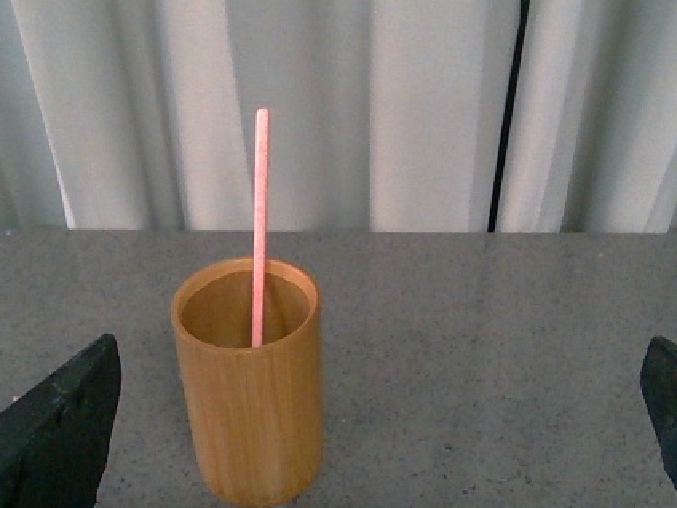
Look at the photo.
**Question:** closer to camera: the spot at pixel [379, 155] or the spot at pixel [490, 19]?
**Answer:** the spot at pixel [490, 19]

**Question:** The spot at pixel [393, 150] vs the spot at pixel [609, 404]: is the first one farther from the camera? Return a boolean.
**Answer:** true

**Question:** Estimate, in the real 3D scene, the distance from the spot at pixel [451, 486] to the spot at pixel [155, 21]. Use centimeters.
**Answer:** about 45.1 centimeters

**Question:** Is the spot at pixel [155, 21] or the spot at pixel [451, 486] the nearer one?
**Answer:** the spot at pixel [451, 486]

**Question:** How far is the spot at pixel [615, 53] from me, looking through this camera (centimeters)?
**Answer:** about 59.0 centimeters

